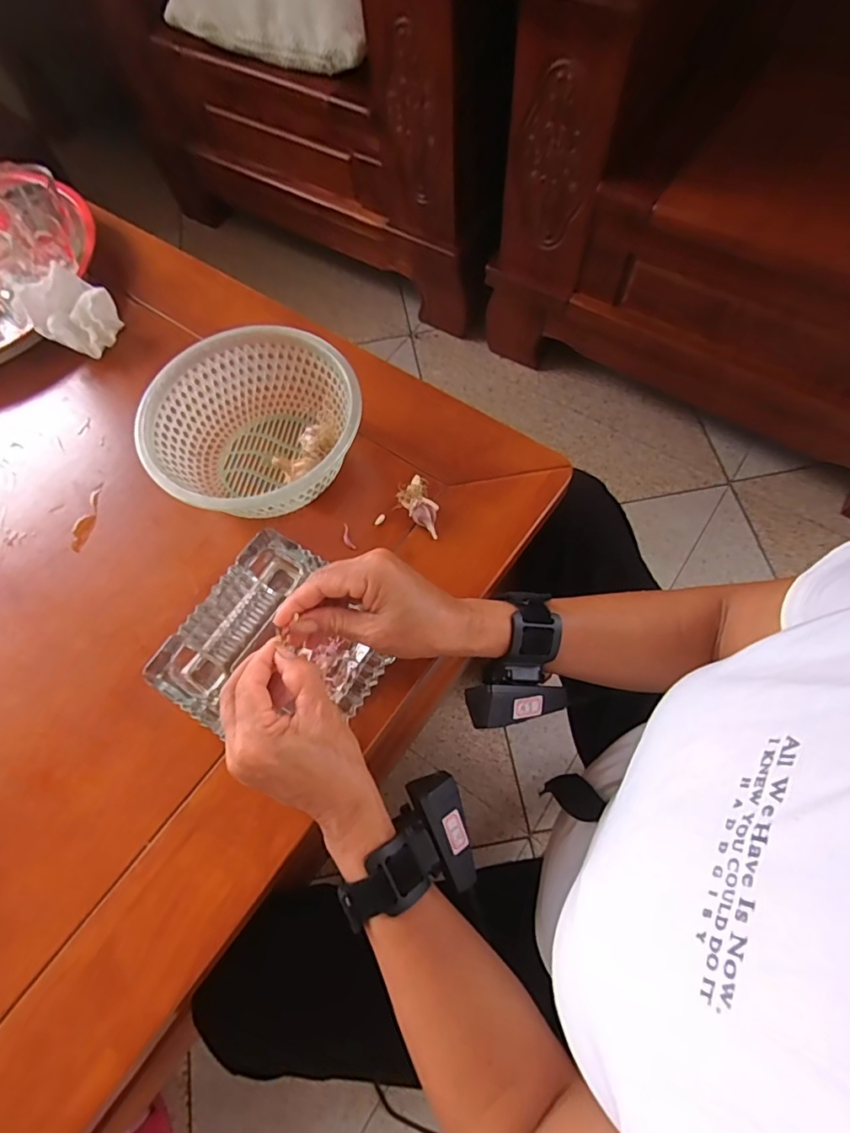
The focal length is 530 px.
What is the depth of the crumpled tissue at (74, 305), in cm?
54.3
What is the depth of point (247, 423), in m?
0.428
